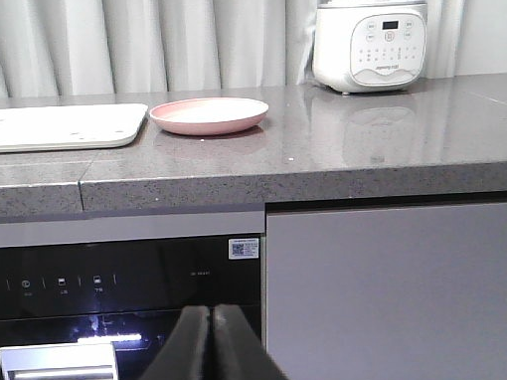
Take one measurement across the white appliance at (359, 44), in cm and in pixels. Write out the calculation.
Physical size ≈ 22.1 cm
Opposite edges: (314, 44), (424, 44)
Size in pixels = 424 - 314 = 110 px
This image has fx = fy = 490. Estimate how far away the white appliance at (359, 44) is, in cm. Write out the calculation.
Depth = focal length × physical size / size in pixels = 490 × 22.1 / 110 = 98.4 cm
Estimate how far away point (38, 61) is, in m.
1.15
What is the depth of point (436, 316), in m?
0.70
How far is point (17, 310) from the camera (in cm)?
68.9
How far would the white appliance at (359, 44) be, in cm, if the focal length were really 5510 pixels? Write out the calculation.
Depth = focal length × physical size / size in pixels = 5510 × 22.1 / 110 = 1107.0 cm
